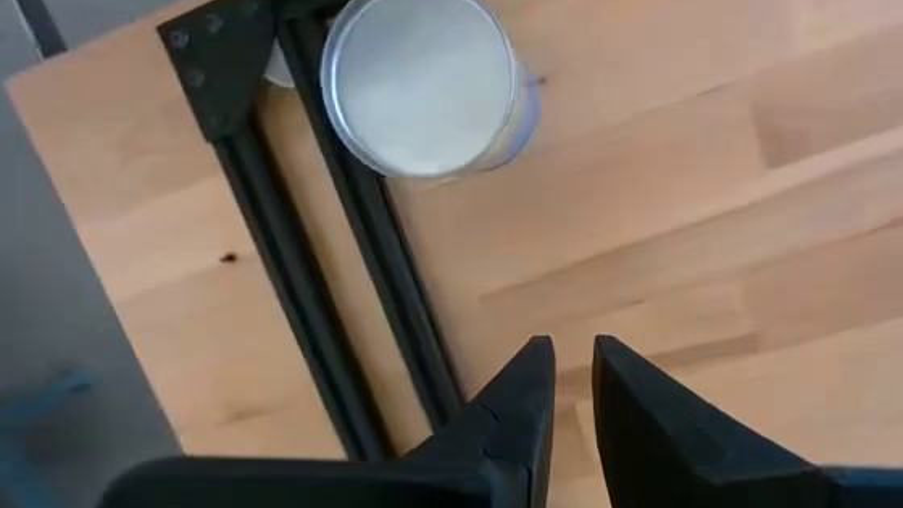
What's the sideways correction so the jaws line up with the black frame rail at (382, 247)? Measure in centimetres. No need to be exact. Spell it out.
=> left: eight centimetres
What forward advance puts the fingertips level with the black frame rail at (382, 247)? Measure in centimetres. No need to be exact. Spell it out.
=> seventeen centimetres
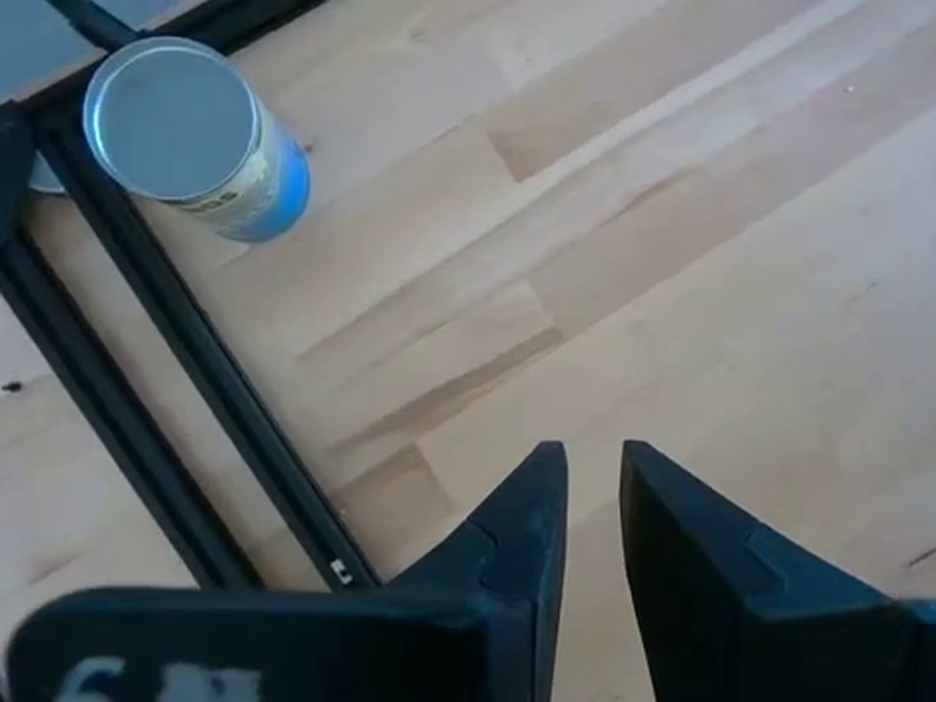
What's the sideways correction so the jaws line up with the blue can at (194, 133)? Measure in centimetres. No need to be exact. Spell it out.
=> left: fifteen centimetres
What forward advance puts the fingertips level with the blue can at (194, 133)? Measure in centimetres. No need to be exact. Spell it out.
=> eighteen centimetres
